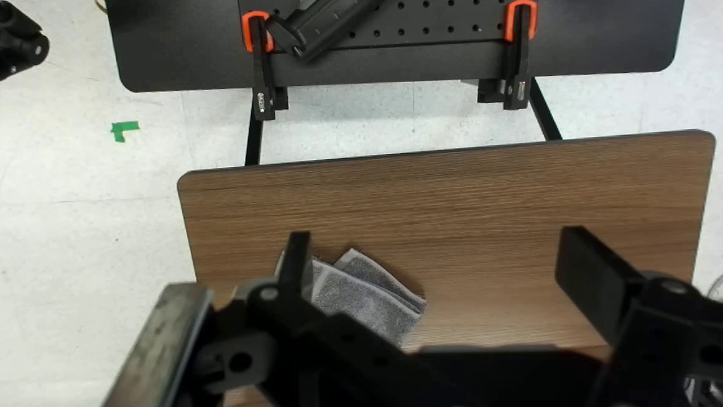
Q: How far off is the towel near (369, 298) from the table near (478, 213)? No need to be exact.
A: 17 cm.
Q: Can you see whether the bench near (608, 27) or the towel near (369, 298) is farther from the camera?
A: The towel.
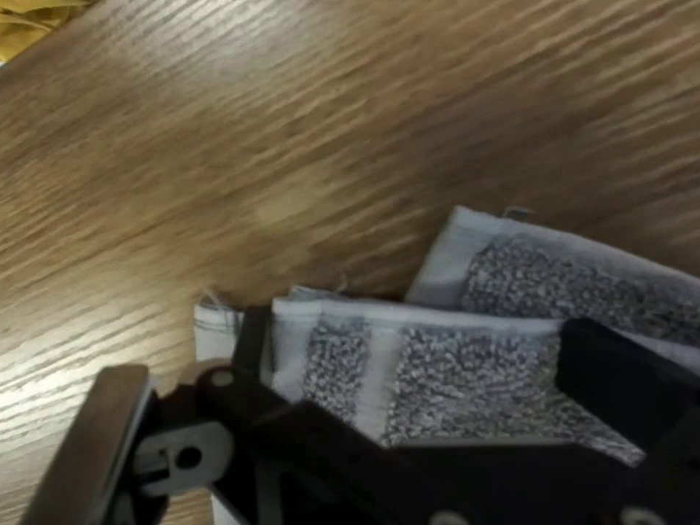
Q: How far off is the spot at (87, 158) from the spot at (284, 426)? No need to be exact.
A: 12 cm.
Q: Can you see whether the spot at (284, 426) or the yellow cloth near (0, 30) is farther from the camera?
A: The yellow cloth near (0, 30).
